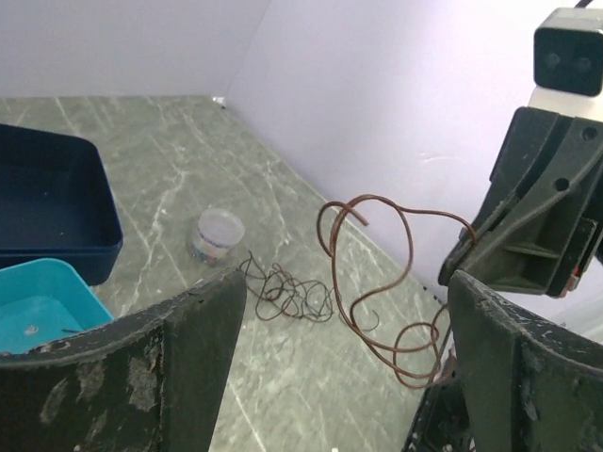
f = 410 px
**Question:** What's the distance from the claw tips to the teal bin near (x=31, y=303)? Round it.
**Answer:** 38 cm

